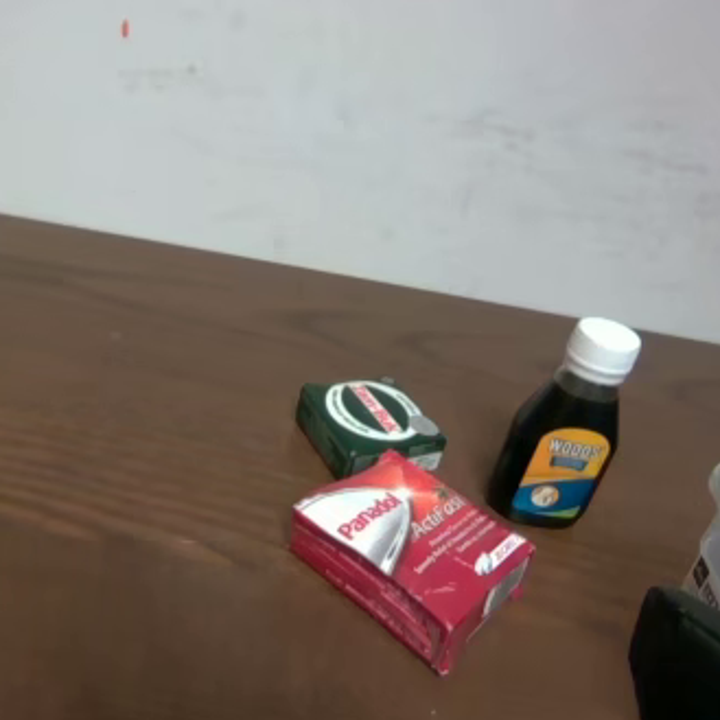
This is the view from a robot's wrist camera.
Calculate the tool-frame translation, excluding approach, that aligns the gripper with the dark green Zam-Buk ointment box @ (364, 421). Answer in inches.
Right: 1.8 in, then down: 4.8 in.

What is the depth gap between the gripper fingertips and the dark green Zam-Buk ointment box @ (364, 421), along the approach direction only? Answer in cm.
~26.7 cm.

